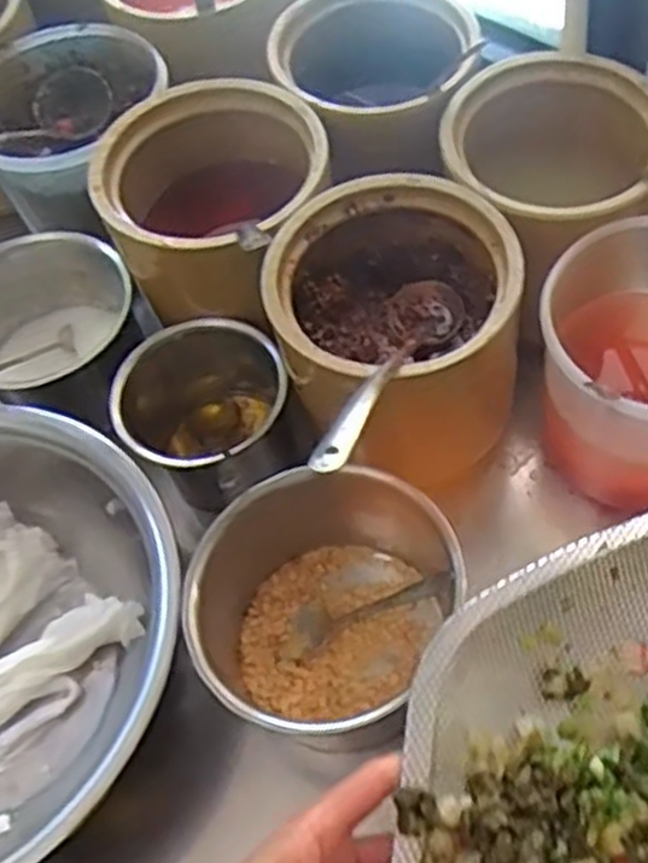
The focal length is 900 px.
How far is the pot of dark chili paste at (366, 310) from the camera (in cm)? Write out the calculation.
Endpoints: (419, 173), (421, 490)
Physical size ~ 21.8 cm
Size in the image = sqrt((421 - 419)**2 + (490 - 173)**2) = 317 px
Depth = focal length * physical size / size in the image = 900 * 21.8 / 317 = 61.9 cm
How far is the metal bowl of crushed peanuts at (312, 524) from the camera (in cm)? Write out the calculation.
Endpoints: (182, 601), (464, 601)
Physical size ~ 17.5 cm
Size in the image = 464 - 182 = 282 px
Depth = focal length * physical size / size in the image = 900 * 17.5 / 282 = 55.9 cm
